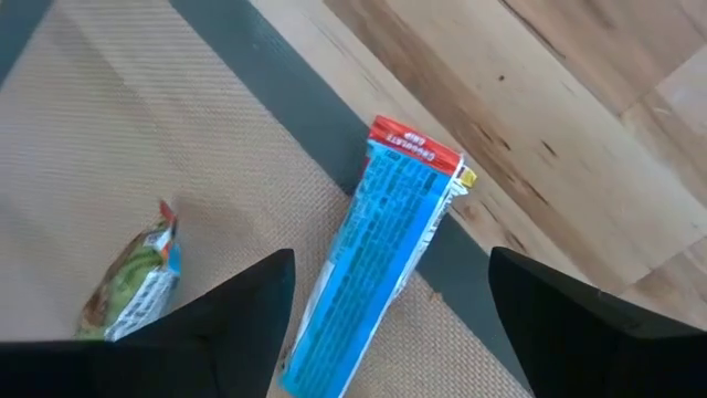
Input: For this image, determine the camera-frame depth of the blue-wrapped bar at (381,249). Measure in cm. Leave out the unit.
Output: 12.7
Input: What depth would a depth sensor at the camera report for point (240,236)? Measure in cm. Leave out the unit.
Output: 16.3
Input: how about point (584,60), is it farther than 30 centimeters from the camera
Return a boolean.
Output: False
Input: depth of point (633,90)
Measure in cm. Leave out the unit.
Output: 12.0
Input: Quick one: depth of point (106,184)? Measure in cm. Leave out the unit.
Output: 17.8
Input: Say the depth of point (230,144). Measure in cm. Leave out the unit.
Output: 15.9
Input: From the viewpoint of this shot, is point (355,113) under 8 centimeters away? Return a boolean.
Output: False
